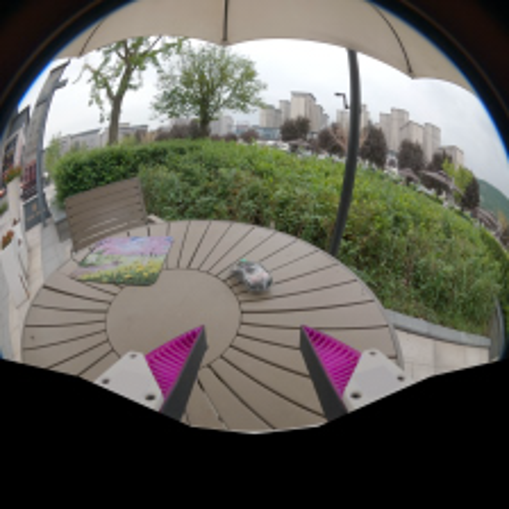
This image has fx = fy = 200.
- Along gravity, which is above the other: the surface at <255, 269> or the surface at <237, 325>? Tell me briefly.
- It's the surface at <255, 269>.
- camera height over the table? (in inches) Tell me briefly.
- It's 10.2in up.
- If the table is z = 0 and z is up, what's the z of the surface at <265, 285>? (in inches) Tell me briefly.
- Its height is 0.7in.
